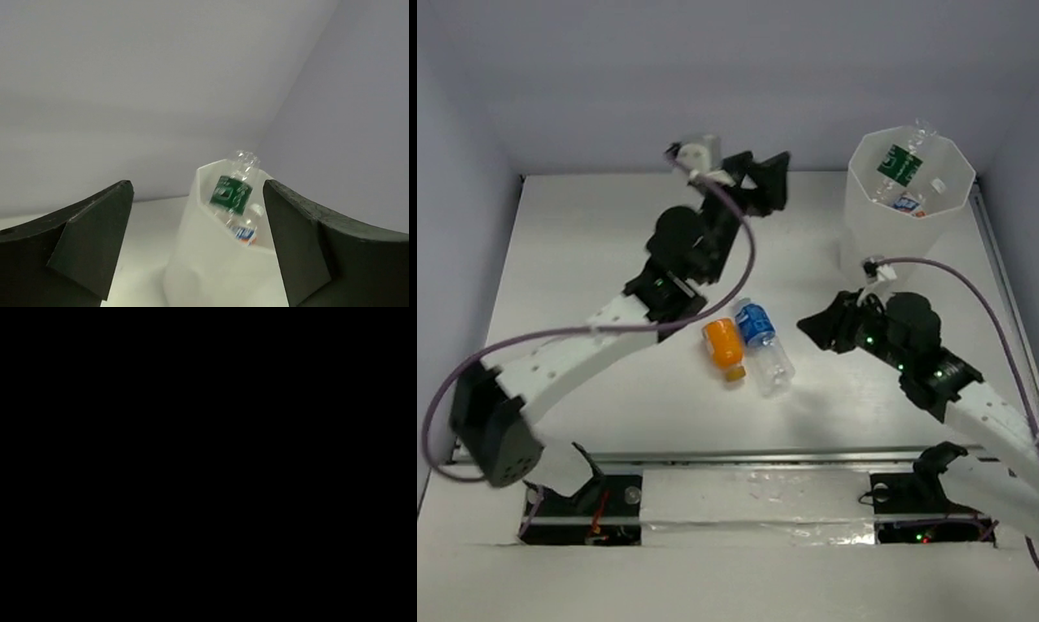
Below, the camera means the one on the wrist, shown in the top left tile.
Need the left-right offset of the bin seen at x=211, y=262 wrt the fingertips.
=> right 1.3cm
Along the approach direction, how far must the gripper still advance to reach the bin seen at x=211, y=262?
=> 2.8cm
